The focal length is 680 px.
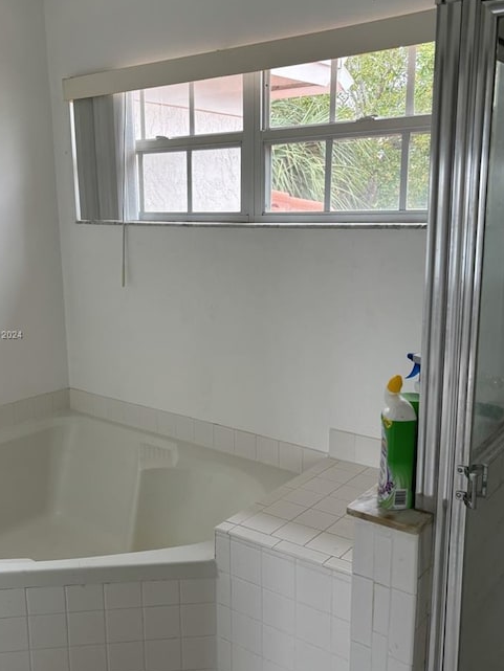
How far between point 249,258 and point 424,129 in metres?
0.72

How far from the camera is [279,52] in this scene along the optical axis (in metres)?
2.15

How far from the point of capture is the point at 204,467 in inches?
98.1

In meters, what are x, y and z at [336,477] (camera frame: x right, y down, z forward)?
(0.27, 0.46, 2.18)

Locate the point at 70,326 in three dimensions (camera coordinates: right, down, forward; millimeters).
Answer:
(-822, -43, 3040)

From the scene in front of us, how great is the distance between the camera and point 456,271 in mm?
1237

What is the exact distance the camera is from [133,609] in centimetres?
184

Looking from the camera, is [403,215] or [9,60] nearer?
[403,215]

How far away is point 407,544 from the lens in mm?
1317

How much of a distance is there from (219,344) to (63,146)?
1142mm

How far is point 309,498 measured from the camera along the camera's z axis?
80.4 inches

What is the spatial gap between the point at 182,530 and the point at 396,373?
98 centimetres

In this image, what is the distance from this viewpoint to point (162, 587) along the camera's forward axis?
1.83m

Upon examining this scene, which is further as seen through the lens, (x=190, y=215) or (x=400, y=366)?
(x=190, y=215)

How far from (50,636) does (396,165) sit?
5.52 feet

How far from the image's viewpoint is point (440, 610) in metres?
1.36

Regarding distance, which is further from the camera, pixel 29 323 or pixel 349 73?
pixel 29 323

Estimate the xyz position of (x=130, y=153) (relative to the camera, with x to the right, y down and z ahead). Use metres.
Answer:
(-0.49, -0.73, 2.71)

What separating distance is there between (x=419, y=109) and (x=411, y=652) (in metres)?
1.46

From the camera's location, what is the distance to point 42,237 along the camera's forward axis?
293 centimetres

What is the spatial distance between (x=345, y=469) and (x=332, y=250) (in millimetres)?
715
